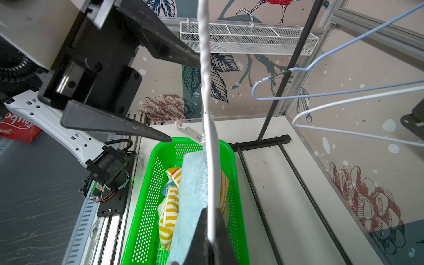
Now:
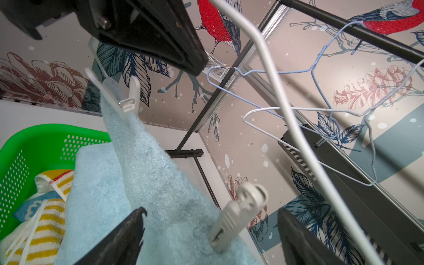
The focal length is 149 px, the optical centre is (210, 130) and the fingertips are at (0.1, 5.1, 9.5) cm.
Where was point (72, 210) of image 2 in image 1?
[179, 196]
